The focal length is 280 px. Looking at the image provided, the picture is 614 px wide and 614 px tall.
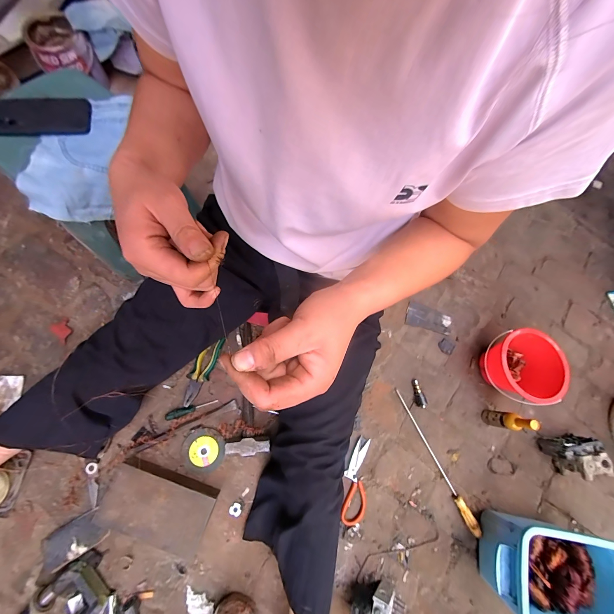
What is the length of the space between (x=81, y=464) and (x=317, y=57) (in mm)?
853

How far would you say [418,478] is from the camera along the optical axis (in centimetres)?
72.5

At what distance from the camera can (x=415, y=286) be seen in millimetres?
304

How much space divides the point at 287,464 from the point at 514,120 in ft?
1.874

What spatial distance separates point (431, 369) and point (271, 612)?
0.687 m

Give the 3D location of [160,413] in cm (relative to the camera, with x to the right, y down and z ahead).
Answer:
(-36.1, 26.3, 68.3)

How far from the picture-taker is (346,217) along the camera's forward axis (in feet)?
0.928

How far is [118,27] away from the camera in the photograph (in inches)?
31.32

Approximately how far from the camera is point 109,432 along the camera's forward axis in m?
0.606

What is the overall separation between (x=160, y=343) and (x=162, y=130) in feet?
1.149

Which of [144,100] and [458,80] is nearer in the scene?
[458,80]

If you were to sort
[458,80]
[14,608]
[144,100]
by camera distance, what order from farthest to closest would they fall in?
[14,608], [144,100], [458,80]

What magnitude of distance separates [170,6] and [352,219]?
0.667ft

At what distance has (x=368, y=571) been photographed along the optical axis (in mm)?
642

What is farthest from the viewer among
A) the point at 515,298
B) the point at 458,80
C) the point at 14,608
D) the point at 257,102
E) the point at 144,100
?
the point at 515,298

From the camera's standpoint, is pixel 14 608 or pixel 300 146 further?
pixel 14 608

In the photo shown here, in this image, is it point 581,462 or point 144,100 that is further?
point 581,462

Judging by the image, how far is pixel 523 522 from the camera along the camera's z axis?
0.615m

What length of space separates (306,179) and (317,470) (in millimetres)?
470

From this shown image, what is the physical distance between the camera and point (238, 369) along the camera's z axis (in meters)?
0.196

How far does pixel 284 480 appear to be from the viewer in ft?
1.706

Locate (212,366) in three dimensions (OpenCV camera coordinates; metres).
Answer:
(-0.246, 0.156, 0.723)

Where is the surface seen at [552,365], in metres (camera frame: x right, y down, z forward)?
(0.665, 0.159, 0.749)
